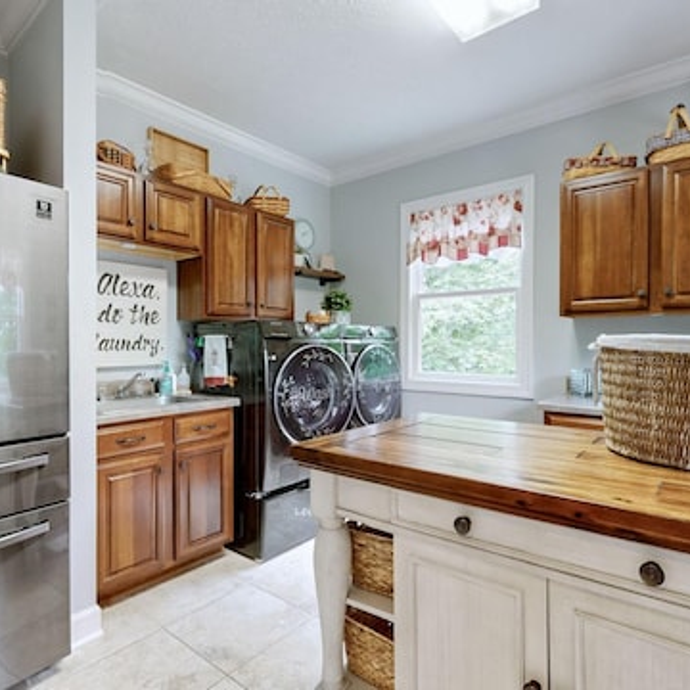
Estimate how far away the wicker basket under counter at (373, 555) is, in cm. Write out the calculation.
Endpoints: (369, 526), (374, 592)
True size ≈ 19.0 cm
Apparent size = sqrt((374 - 369)^2 + (592 - 526)^2) = 66 px
Focal length ≈ 460 px
Depth = focal length * true size / apparent size = 460 * 19.0 / 66 = 132.4 cm
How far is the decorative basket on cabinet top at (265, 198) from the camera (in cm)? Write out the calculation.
Endpoints: (245, 200), (290, 213)
True size ≈ 33.6 cm
Apparent size = sqrt((290 - 245)^2 + (213 - 200)^2) = 47 px
Depth = focal length * true size / apparent size = 460 * 33.6 / 47 = 328.9 cm
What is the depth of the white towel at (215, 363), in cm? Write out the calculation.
Endpoints: (214, 334), (216, 386)
True size ≈ 32.5 cm
Apparent size = sqrt((216 - 214)^2 + (386 - 334)^2) = 52 px
Depth = focal length * true size / apparent size = 460 * 32.5 / 52 = 287.5 cm
